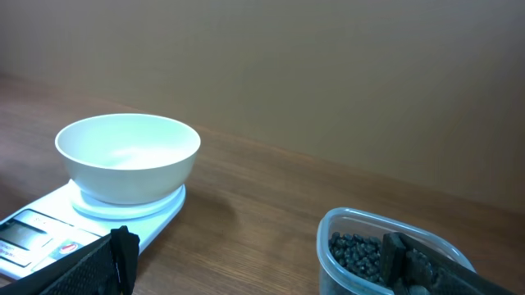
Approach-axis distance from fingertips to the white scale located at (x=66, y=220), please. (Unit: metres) roughly 0.167 m
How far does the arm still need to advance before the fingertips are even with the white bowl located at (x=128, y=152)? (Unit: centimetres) roughly 29.1 cm
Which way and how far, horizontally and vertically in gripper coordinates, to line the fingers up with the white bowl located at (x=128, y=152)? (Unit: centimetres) left by 20.2 cm and down by 10.3 cm
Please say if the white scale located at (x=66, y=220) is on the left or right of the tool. left
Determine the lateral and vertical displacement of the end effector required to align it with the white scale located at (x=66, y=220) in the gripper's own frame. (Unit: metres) left by 0.223 m and down by 0.131 m
